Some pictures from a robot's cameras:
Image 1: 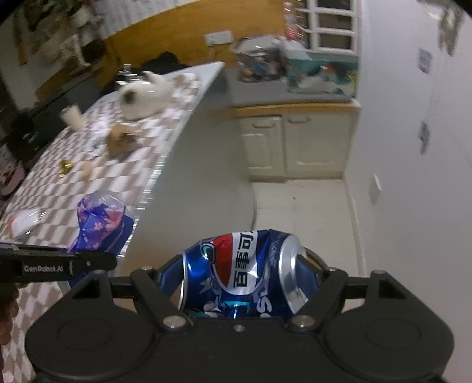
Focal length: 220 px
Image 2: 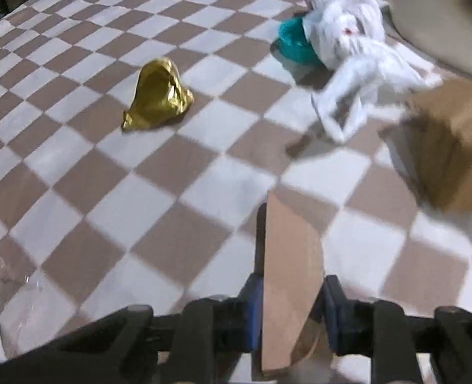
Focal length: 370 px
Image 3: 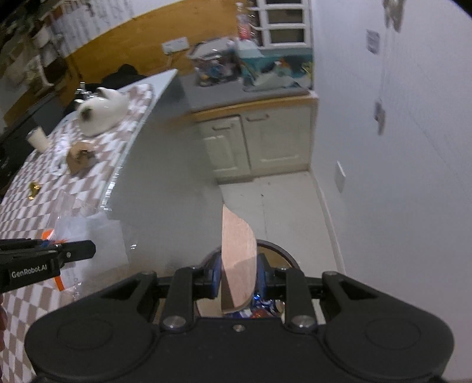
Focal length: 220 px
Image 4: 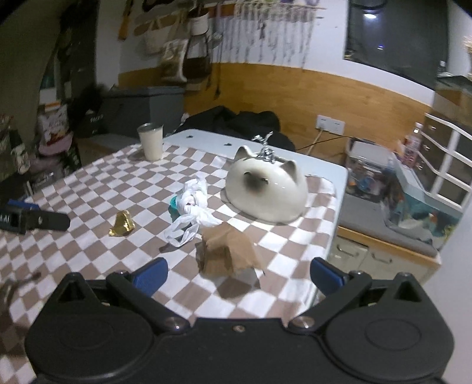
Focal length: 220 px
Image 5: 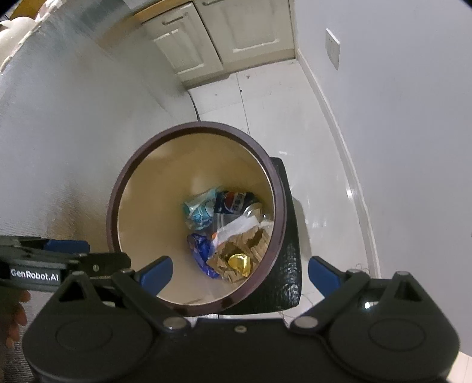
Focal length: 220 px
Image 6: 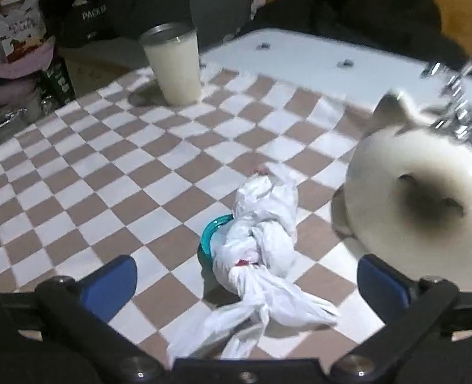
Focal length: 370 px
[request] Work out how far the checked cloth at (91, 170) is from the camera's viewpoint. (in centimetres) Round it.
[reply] 42 centimeters
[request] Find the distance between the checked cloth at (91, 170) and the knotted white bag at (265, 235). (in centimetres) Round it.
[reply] 27 centimeters
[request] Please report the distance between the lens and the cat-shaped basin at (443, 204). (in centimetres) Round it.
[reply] 21 centimeters
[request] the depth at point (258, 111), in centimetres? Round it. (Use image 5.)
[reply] 89 centimeters
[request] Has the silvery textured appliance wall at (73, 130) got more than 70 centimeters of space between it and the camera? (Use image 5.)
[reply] no
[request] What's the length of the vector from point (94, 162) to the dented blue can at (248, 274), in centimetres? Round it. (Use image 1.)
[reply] 51 centimeters
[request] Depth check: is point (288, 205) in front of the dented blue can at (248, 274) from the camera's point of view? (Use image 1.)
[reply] no
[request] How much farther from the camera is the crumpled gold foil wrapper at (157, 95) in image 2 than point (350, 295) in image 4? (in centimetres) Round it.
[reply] 17 centimeters
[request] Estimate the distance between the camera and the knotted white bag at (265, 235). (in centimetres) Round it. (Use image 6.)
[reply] 25 centimeters
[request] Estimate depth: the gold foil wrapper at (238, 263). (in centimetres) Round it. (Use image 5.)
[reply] 39 centimeters
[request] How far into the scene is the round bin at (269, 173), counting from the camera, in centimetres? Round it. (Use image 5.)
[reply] 24 centimeters
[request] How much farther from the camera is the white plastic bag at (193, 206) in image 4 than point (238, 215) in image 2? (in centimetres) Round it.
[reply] 18 centimeters
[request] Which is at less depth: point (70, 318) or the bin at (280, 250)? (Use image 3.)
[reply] point (70, 318)
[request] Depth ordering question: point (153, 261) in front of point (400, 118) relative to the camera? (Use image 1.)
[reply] yes
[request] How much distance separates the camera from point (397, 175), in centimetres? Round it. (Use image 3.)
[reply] 41 centimeters
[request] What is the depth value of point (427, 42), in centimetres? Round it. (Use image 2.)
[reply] 27 centimeters
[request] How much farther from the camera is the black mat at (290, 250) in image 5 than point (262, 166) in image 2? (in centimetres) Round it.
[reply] 25 centimeters
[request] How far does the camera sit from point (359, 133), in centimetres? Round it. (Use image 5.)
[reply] 54 centimeters
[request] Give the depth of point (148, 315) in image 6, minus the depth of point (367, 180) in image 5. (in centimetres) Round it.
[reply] -29 centimeters
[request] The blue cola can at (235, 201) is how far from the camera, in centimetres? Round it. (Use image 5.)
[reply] 47 centimeters
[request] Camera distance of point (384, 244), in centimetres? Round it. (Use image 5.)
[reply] 50 centimeters
